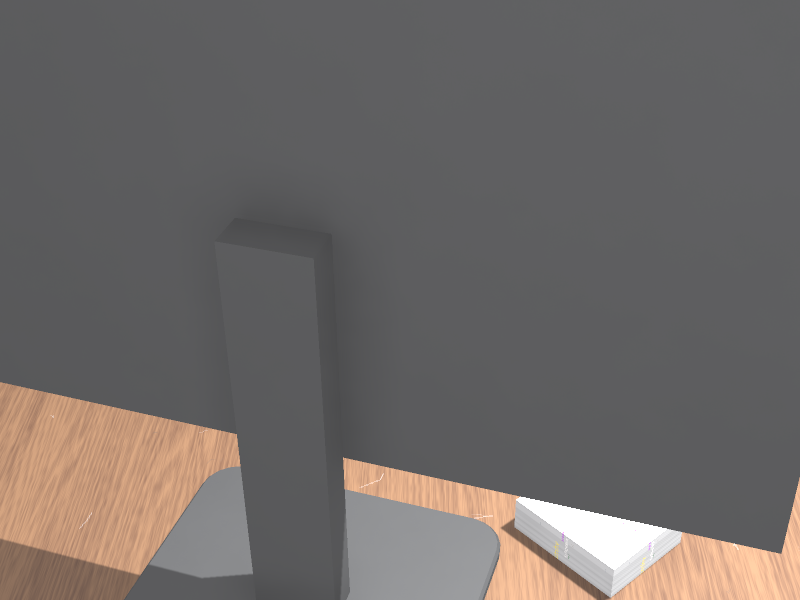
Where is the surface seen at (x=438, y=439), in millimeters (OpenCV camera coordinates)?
(22, 79, 674)

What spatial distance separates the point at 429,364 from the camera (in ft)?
2.120

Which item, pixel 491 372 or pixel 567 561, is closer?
pixel 491 372

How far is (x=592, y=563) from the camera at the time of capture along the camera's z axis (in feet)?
2.544

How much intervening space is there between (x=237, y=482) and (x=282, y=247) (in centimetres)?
30.0

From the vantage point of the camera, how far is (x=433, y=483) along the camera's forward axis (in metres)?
0.867

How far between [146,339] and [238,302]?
10.2cm

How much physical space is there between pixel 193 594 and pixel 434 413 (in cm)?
22.5

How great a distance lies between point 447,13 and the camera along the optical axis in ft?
1.745

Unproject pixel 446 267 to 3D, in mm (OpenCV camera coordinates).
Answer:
(24, -17, 608)

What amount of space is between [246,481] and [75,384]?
0.132 meters

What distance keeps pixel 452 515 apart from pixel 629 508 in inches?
7.68

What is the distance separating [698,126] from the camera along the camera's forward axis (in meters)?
0.523

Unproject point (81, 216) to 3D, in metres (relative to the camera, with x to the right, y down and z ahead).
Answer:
(-0.179, -0.047, 0.669)

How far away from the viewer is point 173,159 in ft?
2.055

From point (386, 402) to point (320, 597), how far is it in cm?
15.2

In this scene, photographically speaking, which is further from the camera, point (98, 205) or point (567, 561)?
point (567, 561)

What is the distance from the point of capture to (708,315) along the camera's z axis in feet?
1.881

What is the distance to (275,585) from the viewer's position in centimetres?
75.0

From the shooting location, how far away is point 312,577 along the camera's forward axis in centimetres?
73.4
